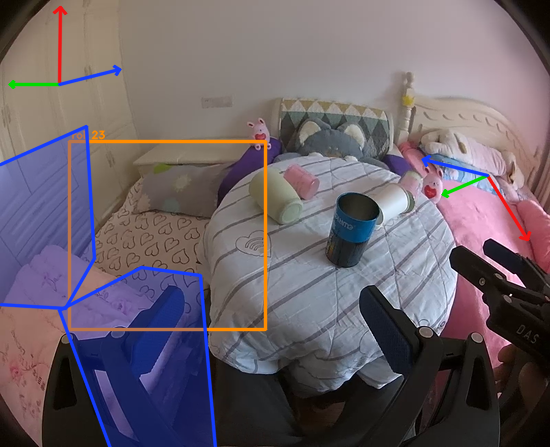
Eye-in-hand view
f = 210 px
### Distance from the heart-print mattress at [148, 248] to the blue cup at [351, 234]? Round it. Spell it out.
One hundred centimetres.

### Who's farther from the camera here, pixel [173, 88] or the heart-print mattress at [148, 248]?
Pixel [173, 88].

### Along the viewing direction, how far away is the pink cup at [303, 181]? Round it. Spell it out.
Forty-four centimetres.

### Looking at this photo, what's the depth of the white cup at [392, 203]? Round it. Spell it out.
Thirty-eight centimetres.

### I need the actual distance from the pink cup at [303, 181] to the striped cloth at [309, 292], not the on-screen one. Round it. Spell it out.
Twenty-four centimetres.

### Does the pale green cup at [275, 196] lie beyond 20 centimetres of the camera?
Yes.

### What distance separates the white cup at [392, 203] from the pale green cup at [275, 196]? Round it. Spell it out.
Twenty-four centimetres.

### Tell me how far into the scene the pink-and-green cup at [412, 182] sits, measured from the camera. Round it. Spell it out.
Forty-one centimetres.

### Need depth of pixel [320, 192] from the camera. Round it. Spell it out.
Forty-nine centimetres.

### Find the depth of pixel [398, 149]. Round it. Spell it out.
One hundred nine centimetres.

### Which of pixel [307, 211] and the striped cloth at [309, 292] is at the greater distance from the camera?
Pixel [307, 211].

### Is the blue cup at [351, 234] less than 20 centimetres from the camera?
No.

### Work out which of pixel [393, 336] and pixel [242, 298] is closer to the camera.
Pixel [393, 336].

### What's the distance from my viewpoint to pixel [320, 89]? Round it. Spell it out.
One hundred eleven centimetres.

